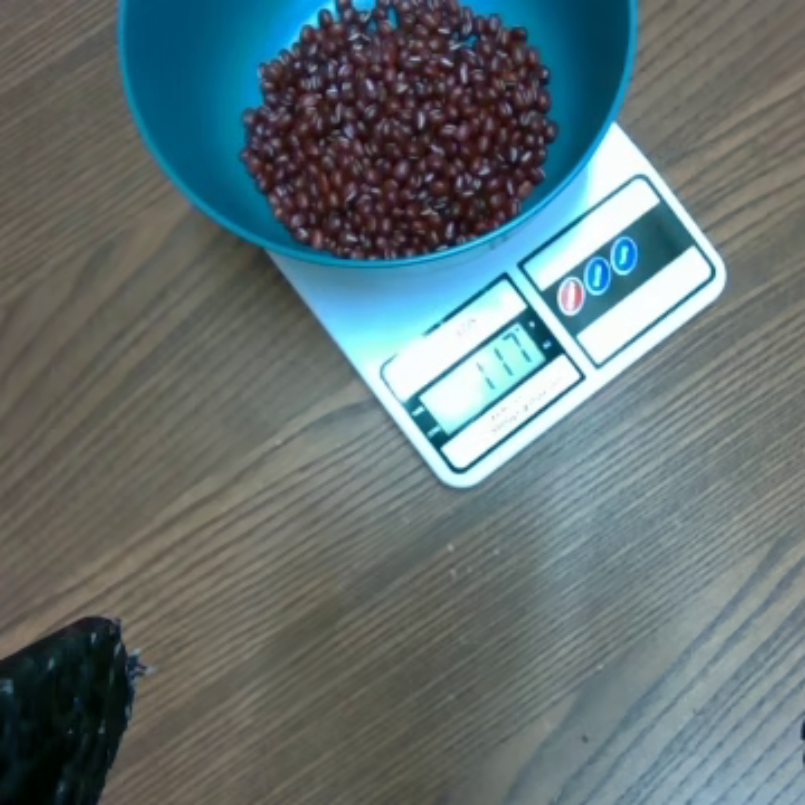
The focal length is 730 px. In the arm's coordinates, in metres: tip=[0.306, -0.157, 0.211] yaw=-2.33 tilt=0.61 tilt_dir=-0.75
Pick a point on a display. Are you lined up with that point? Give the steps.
Display: at (493, 370)
Going straight down, the gripper lands at: (484, 562)
Gap right in the image ≈ 0.003 m
Gap up in the image ≈ 0.080 m
Image right, in the arm's axes = (cos(yaw), sin(yaw)) = (cos(-2.33), sin(-2.33)) = (-0.688, -0.725)
Image up, in the arm's axes = (-sin(yaw), cos(yaw)) = (0.725, -0.688)
Move = gap right × image right + gap up × image up = 0.003 × (-0.688, -0.725) + 0.080 × (0.725, -0.688) = (0.056, -0.057) m
Goal = tip + move = (0.306, -0.157) + (0.056, -0.057) = (0.362, -0.214) m
Length of the move = √(0.056² + (-0.057)²) = 0.080 m
Lined up (within 0.02 m)? 0.080 ≥ 0.02, so no
